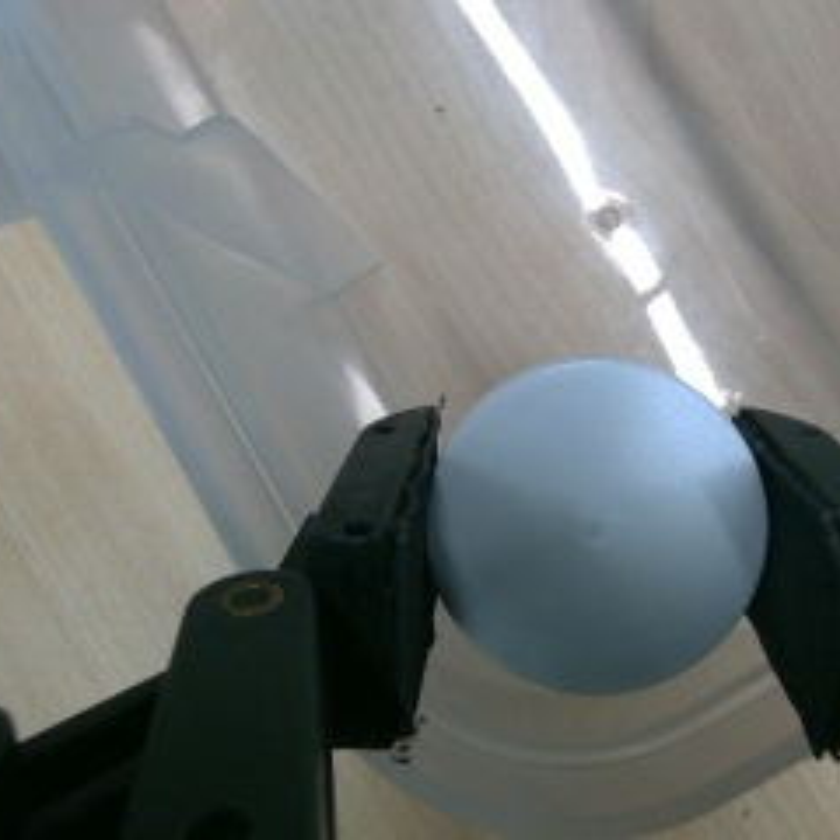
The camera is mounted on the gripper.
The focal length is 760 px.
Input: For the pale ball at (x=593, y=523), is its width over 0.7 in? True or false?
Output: True.
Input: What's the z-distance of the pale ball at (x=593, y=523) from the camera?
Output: Approximately 3.3 in.
